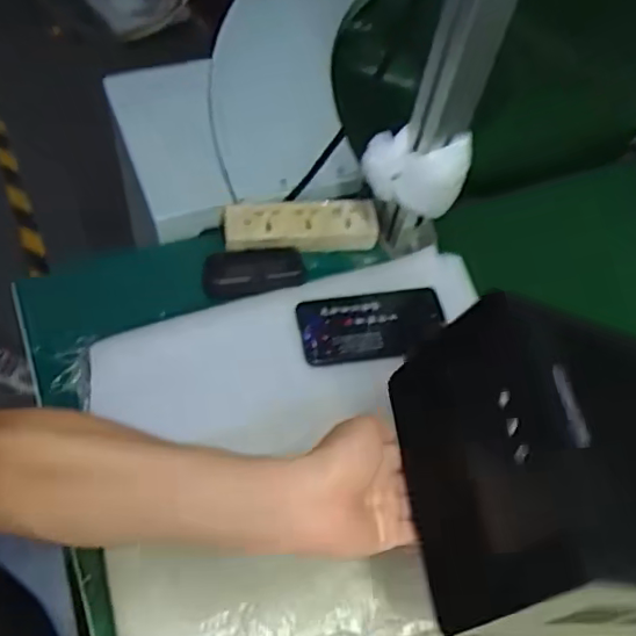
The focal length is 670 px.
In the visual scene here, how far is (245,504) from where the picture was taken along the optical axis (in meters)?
0.42

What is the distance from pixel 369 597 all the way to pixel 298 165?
54.6 centimetres

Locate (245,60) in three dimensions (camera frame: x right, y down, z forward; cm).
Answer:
(-9.8, -34.8, 90.0)

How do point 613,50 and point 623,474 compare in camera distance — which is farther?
point 613,50

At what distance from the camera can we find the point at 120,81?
861 mm

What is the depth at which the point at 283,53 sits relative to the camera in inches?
36.85

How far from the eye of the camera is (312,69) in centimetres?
93.9

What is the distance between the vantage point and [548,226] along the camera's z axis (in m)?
1.16

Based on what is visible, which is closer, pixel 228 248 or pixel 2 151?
pixel 228 248

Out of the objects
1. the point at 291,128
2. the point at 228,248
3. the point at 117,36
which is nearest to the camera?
the point at 228,248

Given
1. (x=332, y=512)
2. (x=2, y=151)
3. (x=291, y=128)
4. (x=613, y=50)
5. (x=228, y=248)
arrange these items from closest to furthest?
(x=332, y=512)
(x=228, y=248)
(x=291, y=128)
(x=613, y=50)
(x=2, y=151)

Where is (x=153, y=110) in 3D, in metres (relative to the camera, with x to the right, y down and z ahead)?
(-0.213, -0.269, 0.864)

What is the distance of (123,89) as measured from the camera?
860mm

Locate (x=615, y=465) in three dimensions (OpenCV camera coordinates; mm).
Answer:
(186, 92, 416)

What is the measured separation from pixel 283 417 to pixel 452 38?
1.256ft

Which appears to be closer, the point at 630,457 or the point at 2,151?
the point at 630,457

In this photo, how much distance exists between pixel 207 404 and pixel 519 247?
0.78 m

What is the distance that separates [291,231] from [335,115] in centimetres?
27.3

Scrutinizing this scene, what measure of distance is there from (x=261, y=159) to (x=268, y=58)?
0.517ft

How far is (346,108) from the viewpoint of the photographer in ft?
3.08

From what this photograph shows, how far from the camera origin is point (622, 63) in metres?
1.10

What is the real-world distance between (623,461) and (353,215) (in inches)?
17.08

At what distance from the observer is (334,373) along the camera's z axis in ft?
2.20
